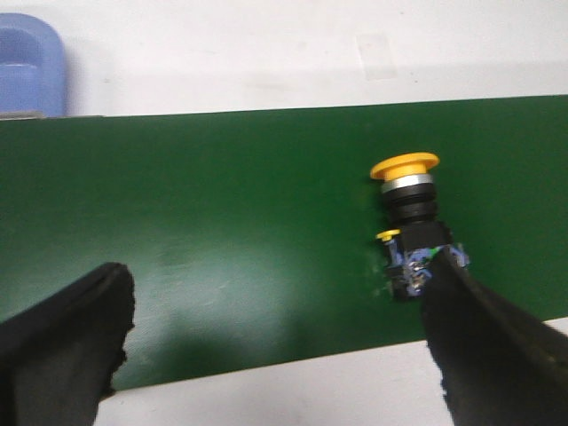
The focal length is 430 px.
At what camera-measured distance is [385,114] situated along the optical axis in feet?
0.937

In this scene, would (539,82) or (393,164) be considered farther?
(539,82)

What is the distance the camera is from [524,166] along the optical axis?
289mm

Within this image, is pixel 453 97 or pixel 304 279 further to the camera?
pixel 453 97

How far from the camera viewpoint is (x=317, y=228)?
25.5cm

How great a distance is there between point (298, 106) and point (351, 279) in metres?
0.168

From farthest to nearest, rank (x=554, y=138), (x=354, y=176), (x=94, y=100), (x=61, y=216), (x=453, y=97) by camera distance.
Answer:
1. (x=453, y=97)
2. (x=94, y=100)
3. (x=554, y=138)
4. (x=354, y=176)
5. (x=61, y=216)

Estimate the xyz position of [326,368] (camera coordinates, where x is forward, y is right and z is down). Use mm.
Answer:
(299, 28, 120)

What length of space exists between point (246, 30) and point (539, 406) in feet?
1.194

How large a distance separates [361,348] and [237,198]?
0.108m

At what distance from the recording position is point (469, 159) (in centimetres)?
28.4

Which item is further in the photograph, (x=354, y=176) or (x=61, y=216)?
(x=354, y=176)

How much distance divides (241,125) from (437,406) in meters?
0.231

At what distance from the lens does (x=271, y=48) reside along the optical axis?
0.376 meters

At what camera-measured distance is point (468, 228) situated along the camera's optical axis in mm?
269

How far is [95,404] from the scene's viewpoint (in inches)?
3.57

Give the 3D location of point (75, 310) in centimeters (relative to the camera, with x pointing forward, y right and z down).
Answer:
(8.2, -3.9, 2.2)

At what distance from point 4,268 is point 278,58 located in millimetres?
255

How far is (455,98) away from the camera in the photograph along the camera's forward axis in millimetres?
389

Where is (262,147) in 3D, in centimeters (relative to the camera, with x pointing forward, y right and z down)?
(26.6, -1.4, -2.8)

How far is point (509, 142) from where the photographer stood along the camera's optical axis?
293 millimetres

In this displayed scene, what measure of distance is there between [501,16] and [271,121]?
11.52 inches

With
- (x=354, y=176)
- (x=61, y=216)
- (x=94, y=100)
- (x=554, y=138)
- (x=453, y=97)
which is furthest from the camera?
(x=453, y=97)
